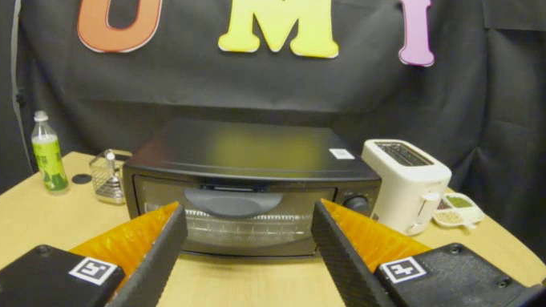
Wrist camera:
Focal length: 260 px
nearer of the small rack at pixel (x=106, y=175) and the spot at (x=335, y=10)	small rack at pixel (x=106, y=175)
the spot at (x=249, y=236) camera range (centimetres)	35.0
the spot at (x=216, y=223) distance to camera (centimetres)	34.3
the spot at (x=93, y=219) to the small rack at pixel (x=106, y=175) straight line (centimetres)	10.3
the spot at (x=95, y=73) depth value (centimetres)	57.4
